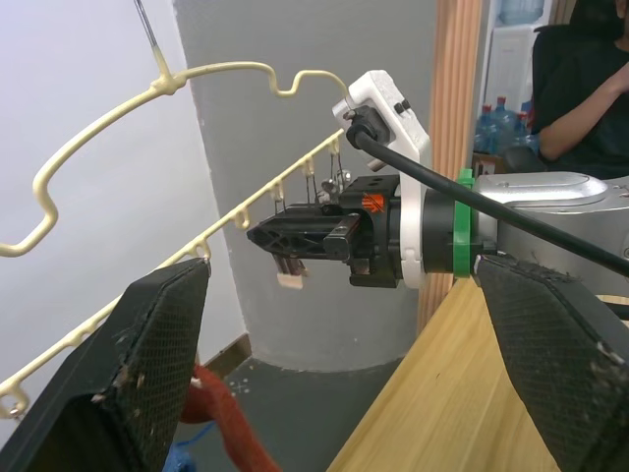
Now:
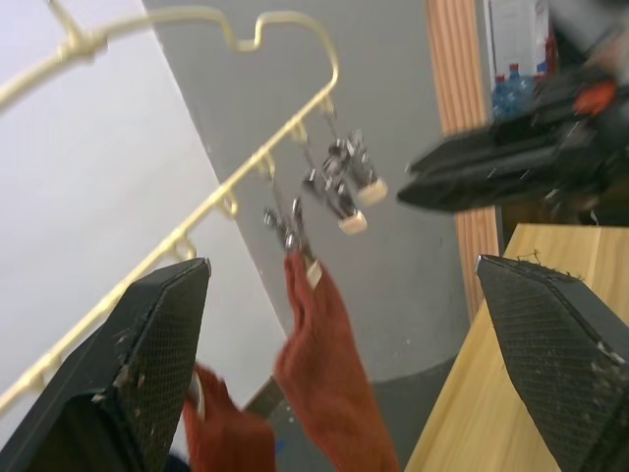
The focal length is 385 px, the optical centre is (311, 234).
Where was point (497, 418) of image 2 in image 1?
[424, 418]
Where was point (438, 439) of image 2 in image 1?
[373, 428]
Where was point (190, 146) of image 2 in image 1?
[183, 115]
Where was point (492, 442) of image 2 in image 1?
[417, 437]
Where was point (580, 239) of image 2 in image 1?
hidden
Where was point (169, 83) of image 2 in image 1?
[174, 49]
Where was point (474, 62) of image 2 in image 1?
[465, 110]
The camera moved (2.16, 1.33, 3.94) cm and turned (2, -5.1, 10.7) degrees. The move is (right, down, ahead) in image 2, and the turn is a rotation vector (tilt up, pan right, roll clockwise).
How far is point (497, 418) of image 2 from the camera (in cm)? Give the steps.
Same point in image 1: (424, 418)
Lens distortion: small
Without the rotation = (424, 418) rotated by (-2, 5.1, -10.7) degrees = (500, 413)
Parallax in y = 413 - 418 = -5 px, too small to triangulate
Depth by eye ≈ 31.3 cm
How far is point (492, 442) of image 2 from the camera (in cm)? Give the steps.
Same point in image 1: (417, 437)
Lens distortion: small
Without the rotation = (417, 437) rotated by (-2, 5.1, -10.7) degrees = (497, 434)
Parallax in y = 434 - 442 = -8 px, too small to triangulate
Depth by eye ≈ 29.7 cm
